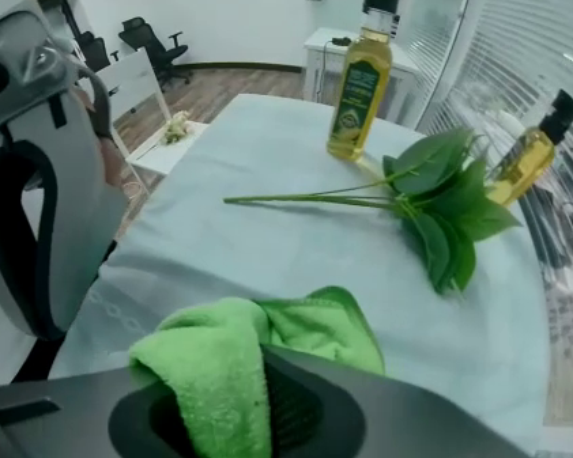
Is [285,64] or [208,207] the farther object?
[285,64]

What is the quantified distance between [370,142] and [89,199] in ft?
1.172

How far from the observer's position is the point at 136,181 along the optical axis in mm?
1322

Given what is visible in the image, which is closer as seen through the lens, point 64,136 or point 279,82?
point 64,136

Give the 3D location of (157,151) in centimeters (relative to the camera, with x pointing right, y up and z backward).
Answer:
(-61.5, 39.7, -85.3)

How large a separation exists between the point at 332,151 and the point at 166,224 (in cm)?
23.5

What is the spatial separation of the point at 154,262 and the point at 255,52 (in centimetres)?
340.0

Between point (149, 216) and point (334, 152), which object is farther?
point (334, 152)

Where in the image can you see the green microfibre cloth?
(227, 392)

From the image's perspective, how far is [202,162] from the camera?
261 millimetres

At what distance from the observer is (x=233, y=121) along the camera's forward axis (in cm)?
32.3

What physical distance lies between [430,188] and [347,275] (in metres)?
0.109

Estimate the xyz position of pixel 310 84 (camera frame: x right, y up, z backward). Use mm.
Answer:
(168, 820, -1077)

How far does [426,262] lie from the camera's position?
0.211 meters

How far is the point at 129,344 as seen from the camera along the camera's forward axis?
0.419ft

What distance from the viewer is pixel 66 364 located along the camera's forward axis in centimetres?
9.9

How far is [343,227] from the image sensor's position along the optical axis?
225mm

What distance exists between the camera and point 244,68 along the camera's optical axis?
2.639 meters
